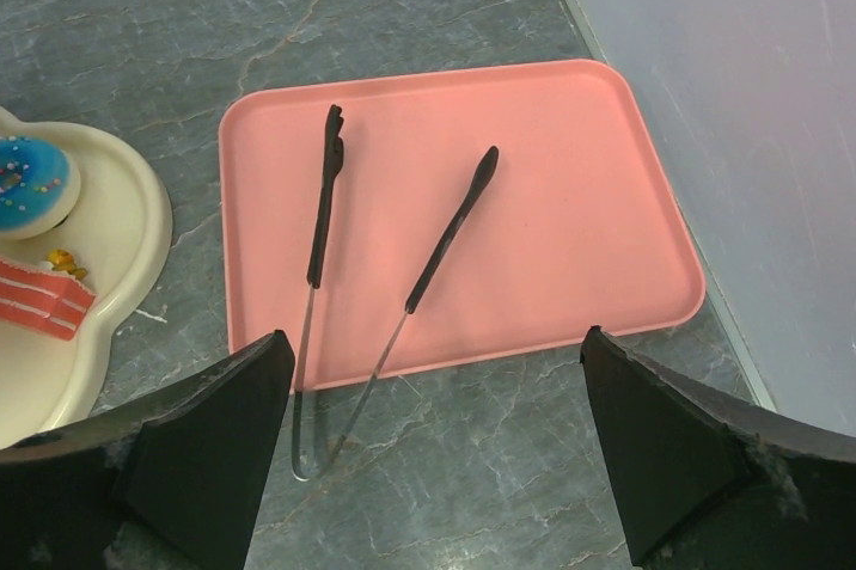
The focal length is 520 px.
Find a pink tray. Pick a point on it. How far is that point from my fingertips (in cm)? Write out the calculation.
Where the fingertips would meet: pixel (436, 343), depth ≈ 15.0 cm
Pink tray: pixel (609, 176), depth ≈ 37.7 cm
Forward = object depth - fingertip depth = 37.7 - 15.0 = 22.7 cm
Right of the fingertips ≈ 12.4 cm
Down from the fingertips ≈ -9.6 cm
Straight-line distance = sqrt(forward^2 + right^2 + down^2) = sqrt(22.7^2 + 12.4^2 + (-9.6)^2) = 27.6 cm
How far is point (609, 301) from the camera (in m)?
0.34
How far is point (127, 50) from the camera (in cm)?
39.3
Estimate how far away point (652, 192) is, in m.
0.37
